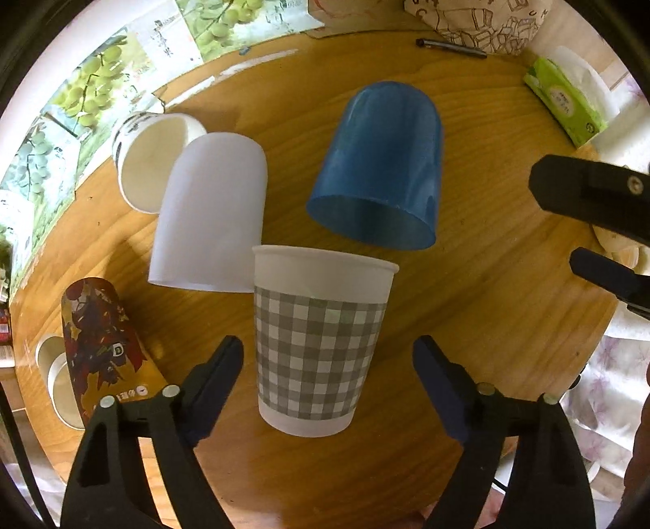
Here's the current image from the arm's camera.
<question>Were the blue cup at 386,162 and the printed paper cup at 150,171 swapped, would the camera then see the blue cup at 386,162 to the left or right of the printed paper cup at 150,171?</question>
<answer>left</answer>
<question>If the printed paper cup at 150,171 is struck on the side facing toward the grey checked paper cup at 317,349, which way does it get knocked from the camera's view, left or right?</question>
<answer>left</answer>
<question>If this photo were rotated 90 degrees counterclockwise, would the white cup at 211,215 be above or below the blue cup at 386,162?</question>
<answer>below</answer>
<question>Is the list [the white cup at 211,215, the grey checked paper cup at 317,349] already sorted by image x from largest to smallest, with x growing rightward?</question>
<answer>no</answer>
